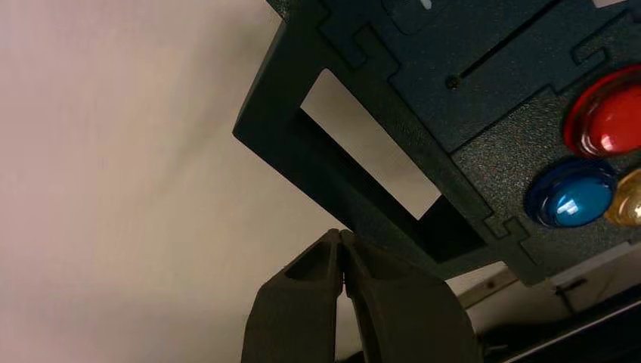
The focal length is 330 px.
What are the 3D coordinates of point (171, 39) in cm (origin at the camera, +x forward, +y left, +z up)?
(17.2, 7.8, 7.6)

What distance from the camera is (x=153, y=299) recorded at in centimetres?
29.3

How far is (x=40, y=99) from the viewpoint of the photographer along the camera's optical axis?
18.7 centimetres

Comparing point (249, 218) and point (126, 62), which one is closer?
point (126, 62)

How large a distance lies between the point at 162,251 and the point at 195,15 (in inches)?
7.08

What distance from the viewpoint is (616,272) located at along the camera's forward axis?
311 mm

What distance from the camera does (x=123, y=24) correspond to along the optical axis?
167 mm

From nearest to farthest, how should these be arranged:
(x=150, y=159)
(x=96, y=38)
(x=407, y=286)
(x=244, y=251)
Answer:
1. (x=407, y=286)
2. (x=96, y=38)
3. (x=150, y=159)
4. (x=244, y=251)

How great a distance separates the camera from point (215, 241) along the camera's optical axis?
0.843ft

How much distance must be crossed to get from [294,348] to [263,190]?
0.554 feet

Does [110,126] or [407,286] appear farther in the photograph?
[110,126]

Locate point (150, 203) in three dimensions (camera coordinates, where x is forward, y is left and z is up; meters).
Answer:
(0.233, 0.121, -0.015)

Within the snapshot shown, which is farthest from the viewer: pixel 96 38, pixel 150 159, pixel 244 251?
pixel 244 251

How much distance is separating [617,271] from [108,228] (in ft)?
1.478

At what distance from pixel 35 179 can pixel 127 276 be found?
0.339ft

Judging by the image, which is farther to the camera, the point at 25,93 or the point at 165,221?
the point at 165,221

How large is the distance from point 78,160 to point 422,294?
227 mm

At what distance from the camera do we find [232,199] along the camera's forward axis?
0.234m

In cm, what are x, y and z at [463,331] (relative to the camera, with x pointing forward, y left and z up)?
(7.0, -3.1, -3.2)

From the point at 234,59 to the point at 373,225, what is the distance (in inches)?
4.66

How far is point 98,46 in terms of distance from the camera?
17.3cm

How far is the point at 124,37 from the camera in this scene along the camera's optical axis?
0.559ft

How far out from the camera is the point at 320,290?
0.270ft
